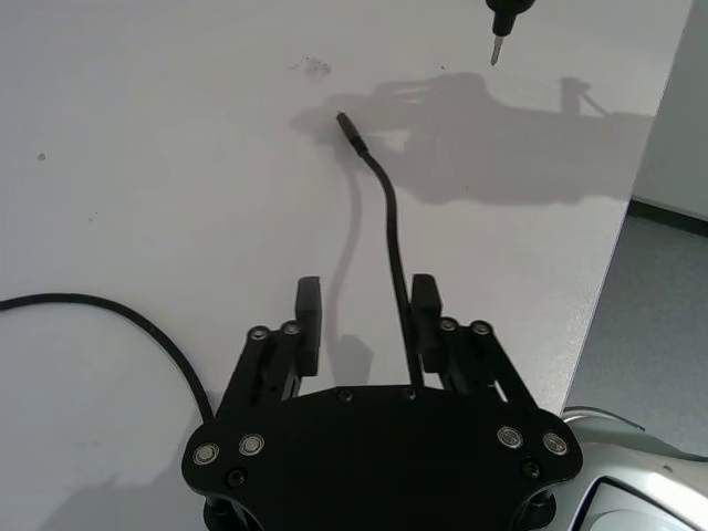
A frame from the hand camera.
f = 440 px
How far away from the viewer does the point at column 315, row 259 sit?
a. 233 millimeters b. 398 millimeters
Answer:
a.
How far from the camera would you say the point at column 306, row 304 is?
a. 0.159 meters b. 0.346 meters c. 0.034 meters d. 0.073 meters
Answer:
a.
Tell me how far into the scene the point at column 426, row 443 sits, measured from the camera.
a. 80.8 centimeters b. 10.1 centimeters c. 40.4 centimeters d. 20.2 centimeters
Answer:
b.
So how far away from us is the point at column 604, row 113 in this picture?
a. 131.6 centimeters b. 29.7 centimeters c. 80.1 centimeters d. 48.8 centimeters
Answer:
b.
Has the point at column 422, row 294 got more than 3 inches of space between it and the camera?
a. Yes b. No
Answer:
a.
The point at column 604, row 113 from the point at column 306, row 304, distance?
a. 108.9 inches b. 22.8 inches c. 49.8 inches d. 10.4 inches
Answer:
d.
